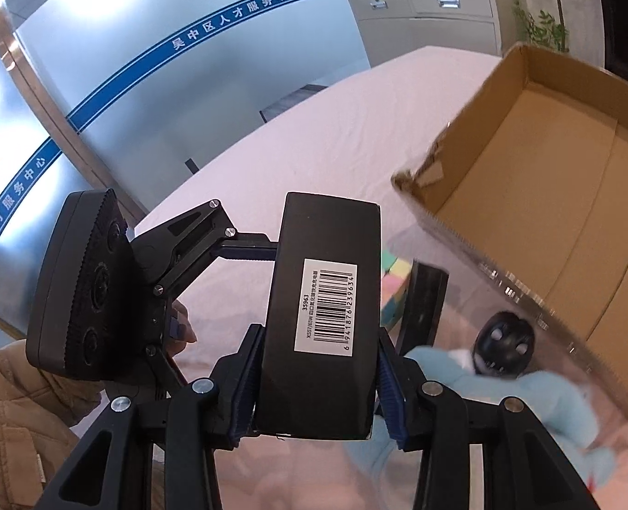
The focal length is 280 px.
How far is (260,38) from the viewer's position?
1.238 meters

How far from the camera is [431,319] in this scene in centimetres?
22.5

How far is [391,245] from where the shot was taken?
1.090 ft

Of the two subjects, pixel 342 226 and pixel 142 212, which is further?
pixel 142 212

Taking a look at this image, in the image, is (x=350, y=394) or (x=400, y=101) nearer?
(x=350, y=394)

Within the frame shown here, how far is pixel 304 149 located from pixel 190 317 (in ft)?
1.216

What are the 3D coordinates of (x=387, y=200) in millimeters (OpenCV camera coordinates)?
(100, -74, 377)

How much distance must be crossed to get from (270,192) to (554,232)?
1.398 feet

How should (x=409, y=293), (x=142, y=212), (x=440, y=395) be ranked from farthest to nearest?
(x=142, y=212) → (x=409, y=293) → (x=440, y=395)

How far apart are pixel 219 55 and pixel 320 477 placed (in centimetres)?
169.8

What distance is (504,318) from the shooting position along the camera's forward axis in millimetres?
189

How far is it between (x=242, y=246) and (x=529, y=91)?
1.475 feet

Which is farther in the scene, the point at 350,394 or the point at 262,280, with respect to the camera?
the point at 262,280

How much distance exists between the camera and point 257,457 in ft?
0.751

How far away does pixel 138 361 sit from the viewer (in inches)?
4.72

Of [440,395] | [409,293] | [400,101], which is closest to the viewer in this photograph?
[440,395]

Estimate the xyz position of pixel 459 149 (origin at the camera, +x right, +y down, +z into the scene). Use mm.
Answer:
(161, -116, 272)

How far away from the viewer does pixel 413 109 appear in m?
0.508

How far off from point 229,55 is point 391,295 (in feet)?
5.212

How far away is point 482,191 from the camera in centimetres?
28.3

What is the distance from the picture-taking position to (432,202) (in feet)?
0.974

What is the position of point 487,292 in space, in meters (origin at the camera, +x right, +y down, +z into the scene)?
(0.177, 0.038, 0.251)

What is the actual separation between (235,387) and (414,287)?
0.630 feet
